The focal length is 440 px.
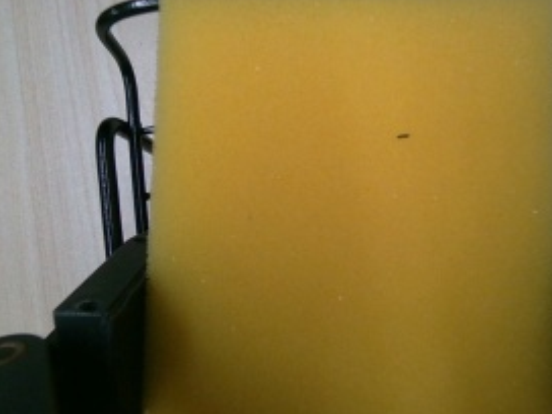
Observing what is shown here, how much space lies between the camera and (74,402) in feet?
0.222

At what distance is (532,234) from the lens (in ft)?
0.234

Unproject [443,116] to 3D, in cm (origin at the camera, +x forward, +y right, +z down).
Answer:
(7.0, 2.7, -1.4)

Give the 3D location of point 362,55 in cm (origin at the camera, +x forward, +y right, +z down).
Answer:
(7.1, 1.4, -2.4)

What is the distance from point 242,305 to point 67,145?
0.115 metres

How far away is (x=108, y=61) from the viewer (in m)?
0.158

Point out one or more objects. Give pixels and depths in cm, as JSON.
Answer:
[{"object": "sponge", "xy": [354, 228], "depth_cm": 7.1}]

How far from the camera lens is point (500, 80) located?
0.227ft

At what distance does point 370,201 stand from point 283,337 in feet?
0.086

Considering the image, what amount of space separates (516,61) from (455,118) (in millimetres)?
13

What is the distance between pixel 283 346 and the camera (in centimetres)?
7.1

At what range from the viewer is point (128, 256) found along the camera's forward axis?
0.271 ft

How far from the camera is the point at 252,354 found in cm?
7.1

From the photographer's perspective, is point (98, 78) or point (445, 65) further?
point (98, 78)

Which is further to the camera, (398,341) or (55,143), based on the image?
(55,143)

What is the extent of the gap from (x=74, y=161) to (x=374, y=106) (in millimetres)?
121

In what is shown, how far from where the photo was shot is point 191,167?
0.071 metres
